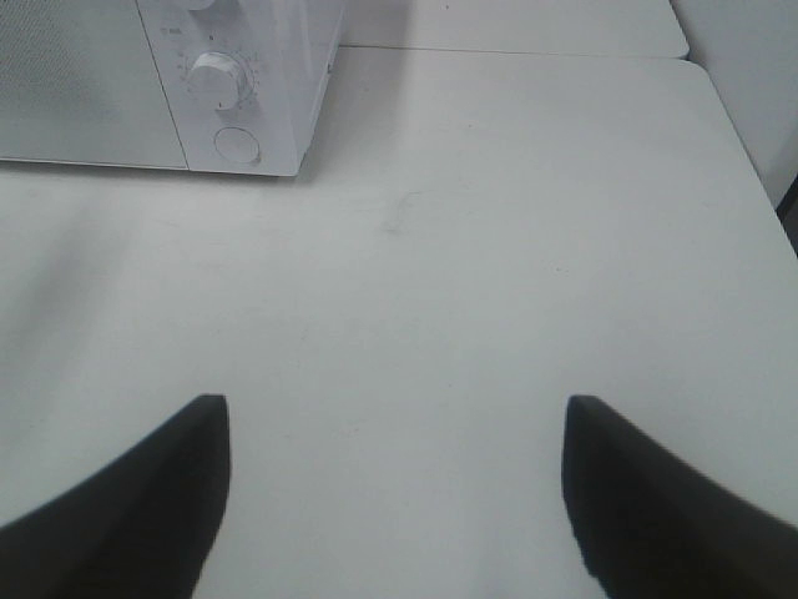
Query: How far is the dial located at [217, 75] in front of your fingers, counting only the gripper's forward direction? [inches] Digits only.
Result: 14.2
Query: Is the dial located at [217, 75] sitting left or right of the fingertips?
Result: left
